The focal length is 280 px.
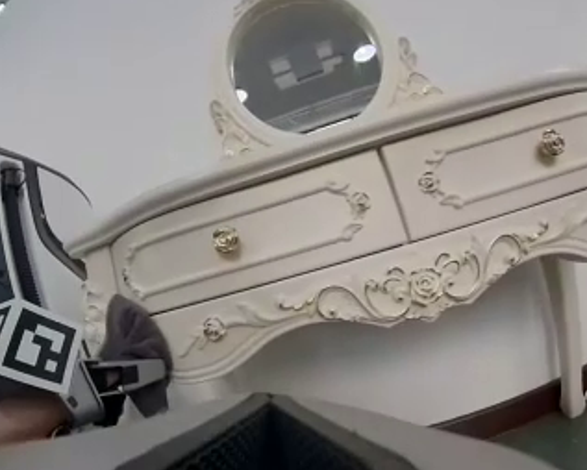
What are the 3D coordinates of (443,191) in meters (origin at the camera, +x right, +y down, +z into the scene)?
(0.173, -0.052, 0.308)

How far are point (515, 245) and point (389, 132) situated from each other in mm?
194

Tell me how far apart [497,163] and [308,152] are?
226 mm

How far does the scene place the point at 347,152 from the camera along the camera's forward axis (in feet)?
1.08

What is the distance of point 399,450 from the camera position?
0.201ft

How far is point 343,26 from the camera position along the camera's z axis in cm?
80.2

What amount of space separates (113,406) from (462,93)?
1.706 feet

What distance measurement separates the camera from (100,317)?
35.4cm

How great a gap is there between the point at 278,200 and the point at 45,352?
0.28m

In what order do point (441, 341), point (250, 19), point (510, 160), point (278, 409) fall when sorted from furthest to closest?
point (250, 19), point (441, 341), point (510, 160), point (278, 409)

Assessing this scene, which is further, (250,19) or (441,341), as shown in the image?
(250,19)

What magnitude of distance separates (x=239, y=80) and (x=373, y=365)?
3.066 ft

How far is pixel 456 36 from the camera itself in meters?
0.70

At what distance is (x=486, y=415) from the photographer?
0.63m

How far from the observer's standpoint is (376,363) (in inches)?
27.17

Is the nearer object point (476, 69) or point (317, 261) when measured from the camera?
point (317, 261)

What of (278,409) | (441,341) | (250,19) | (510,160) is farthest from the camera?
(250,19)

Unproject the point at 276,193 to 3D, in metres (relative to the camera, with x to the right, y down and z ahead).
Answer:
(-0.020, -0.051, 0.337)

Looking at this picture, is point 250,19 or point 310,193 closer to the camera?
point 310,193

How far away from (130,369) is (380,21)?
3.372 feet

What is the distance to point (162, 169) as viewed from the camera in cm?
81.7

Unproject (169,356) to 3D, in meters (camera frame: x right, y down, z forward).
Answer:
(-0.150, 0.147, 0.302)

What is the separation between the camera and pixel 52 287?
17.04 inches
